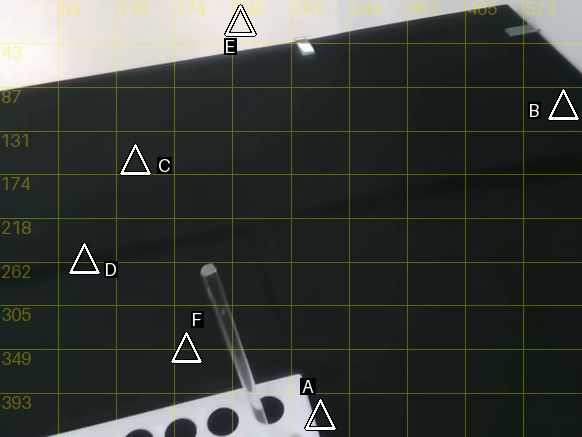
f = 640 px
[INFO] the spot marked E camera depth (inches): 93
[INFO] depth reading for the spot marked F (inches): 23
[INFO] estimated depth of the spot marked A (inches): 21
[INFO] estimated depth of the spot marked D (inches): 25
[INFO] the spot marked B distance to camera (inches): 31
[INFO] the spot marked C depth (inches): 29
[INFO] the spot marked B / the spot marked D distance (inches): 23
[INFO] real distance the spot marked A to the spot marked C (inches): 15
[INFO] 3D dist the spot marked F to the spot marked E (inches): 78
